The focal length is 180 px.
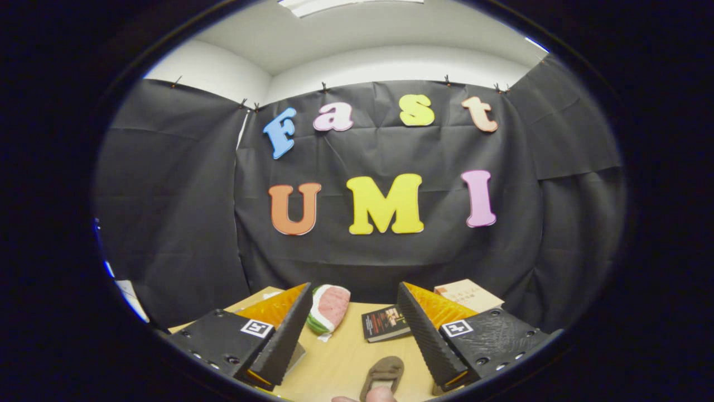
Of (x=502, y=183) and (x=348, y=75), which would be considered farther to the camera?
(x=348, y=75)

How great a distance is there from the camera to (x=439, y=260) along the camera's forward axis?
0.75 meters

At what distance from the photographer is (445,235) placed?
29.85 inches

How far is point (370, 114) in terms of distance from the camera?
86.5 centimetres

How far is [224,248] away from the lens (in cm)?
85.0

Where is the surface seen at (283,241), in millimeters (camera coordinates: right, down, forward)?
(-440, 242, 921)

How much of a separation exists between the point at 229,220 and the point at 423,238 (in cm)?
115.3

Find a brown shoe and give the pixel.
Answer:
(382, 376)

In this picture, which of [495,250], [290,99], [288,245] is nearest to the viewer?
[495,250]

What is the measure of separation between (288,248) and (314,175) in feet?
1.59

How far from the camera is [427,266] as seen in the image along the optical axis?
0.76 m

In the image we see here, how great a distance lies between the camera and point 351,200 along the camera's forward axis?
0.87 m

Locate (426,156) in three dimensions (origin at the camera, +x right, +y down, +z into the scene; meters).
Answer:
(0.311, -0.262, 0.807)

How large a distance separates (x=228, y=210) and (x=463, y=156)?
4.659 ft

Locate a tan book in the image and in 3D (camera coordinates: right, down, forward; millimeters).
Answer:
(468, 294), at (386, 377, 482)

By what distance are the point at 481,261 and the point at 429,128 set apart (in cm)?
81.8

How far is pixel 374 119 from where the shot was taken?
86.1 centimetres

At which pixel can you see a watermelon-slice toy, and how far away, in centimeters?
(329,308), 51.8 centimeters

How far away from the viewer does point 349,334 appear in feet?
1.56

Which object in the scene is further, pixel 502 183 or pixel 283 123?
pixel 283 123

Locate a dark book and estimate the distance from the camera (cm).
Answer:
[386, 323], 46.7 cm
